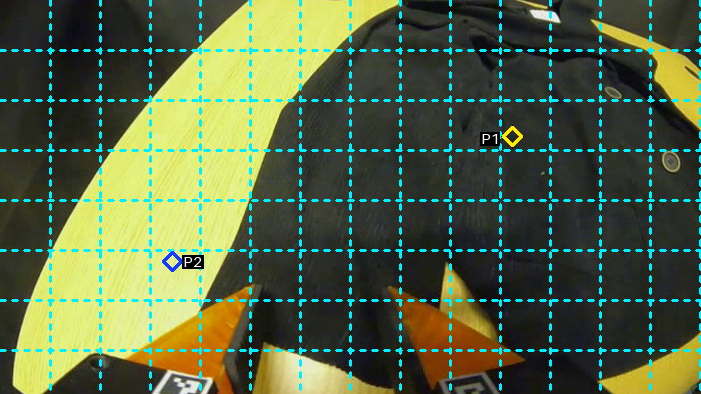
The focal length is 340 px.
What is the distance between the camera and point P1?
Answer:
198 millimetres.
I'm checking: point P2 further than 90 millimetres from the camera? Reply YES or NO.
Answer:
YES.
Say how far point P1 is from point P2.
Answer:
225 millimetres.
